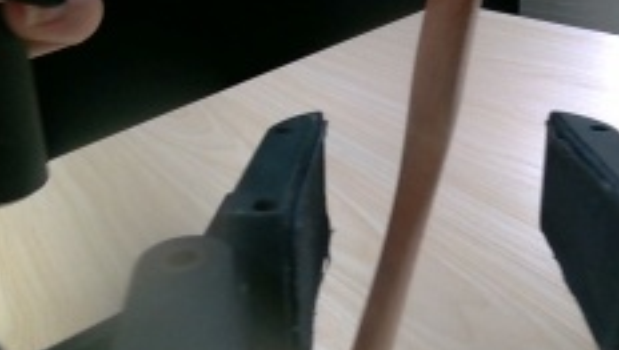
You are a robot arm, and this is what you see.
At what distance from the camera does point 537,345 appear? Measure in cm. It's about 24.7 centimetres away.
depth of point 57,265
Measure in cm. The camera is 38.5 centimetres from point 57,265.
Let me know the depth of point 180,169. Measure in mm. Around 457 millimetres.
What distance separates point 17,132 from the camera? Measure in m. Roughly 0.180 metres.
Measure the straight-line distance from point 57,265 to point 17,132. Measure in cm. It comes to 22.7 centimetres.
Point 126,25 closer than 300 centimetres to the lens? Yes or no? yes
